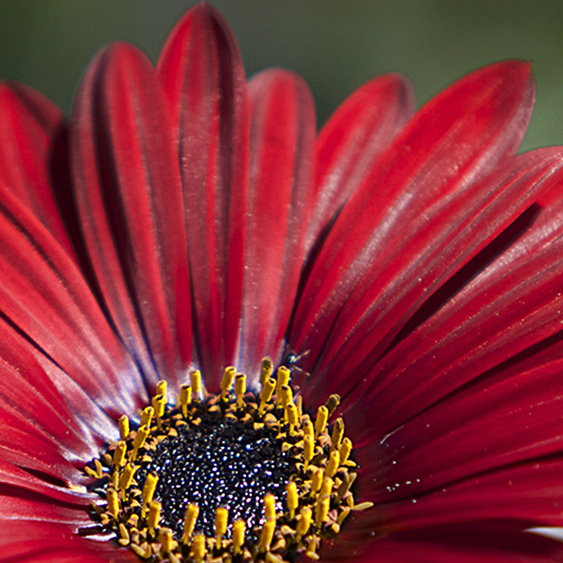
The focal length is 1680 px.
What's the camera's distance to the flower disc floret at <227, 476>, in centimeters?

12.0 cm.

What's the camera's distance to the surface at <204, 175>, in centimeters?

12.0 cm.

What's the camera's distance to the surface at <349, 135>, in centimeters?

11.9 cm.

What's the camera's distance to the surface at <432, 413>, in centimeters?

11.3 cm.

